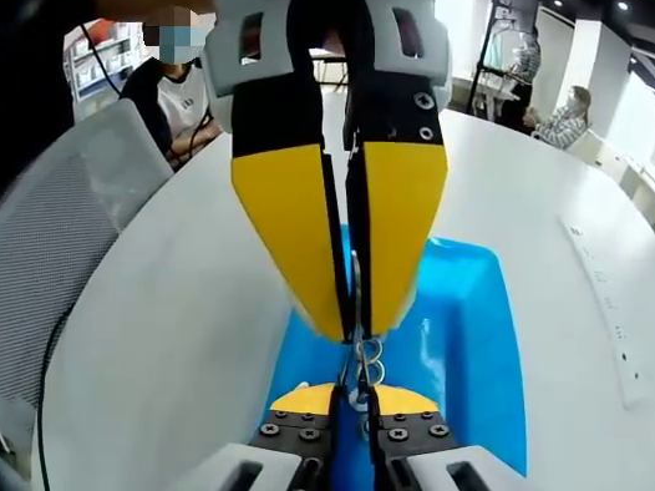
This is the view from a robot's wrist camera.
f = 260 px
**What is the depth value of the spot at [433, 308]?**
0.180m

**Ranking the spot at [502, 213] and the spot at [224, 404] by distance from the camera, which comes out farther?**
the spot at [502, 213]

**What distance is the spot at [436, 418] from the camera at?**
0.069m

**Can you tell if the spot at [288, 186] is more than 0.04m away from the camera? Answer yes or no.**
yes

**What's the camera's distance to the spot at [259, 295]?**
0.193m

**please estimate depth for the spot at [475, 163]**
0.365m

